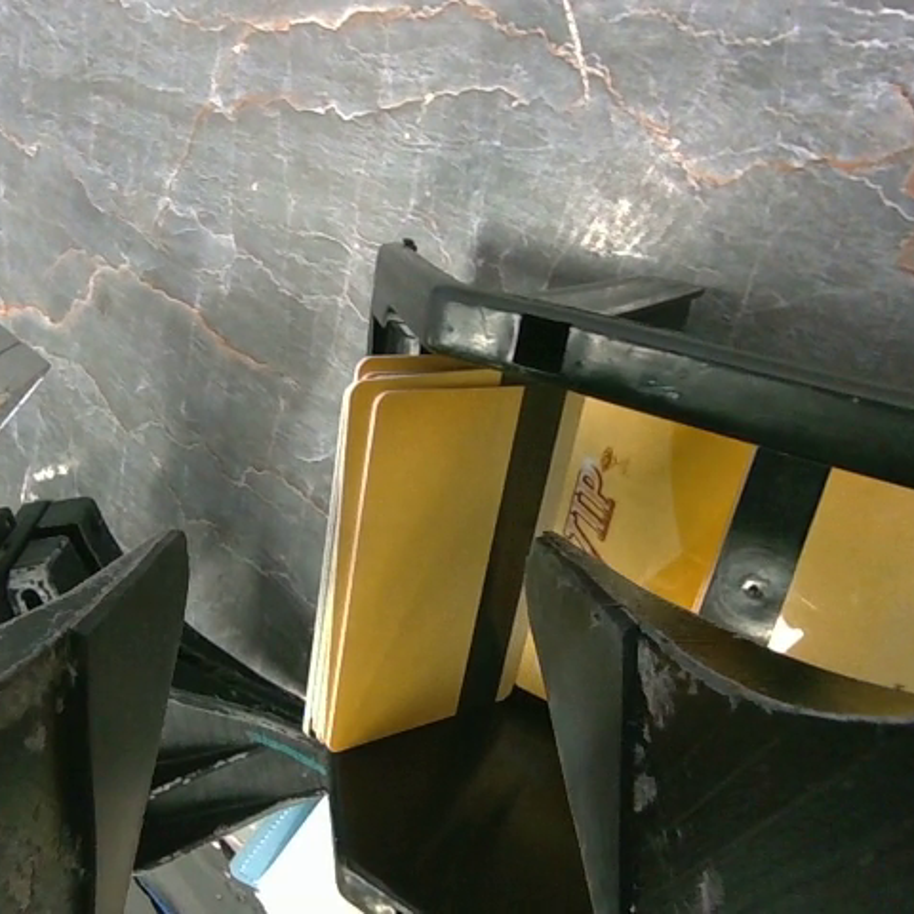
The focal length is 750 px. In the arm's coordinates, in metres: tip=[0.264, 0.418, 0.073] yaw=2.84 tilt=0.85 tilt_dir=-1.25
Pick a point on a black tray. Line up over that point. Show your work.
Black tray: pixel (625, 334)
Where the gripper would land: (353, 547)
Offset right in the image ≈ 0.054 m
Offset up in the image ≈ 0.044 m
Image right, in the arm's axes = (cos(yaw), sin(yaw)) = (cos(2.84), sin(2.84)) = (-0.955, 0.297)
Image up, in the arm's axes = (-sin(yaw), cos(yaw)) = (-0.297, -0.955)
Move = offset right * image right + offset up * image up = 0.054 * (-0.955, 0.297) + 0.044 * (-0.297, -0.955) = (-0.065, -0.026) m
New position = tip + move = (0.264, 0.418) + (-0.065, -0.026) = (0.199, 0.392) m
Length of the move = sqrt((-0.065)^2 + (-0.026)^2) = 0.070 m
Lined up before the move (within 0.02 m)? 0.070 >= 0.02, so no
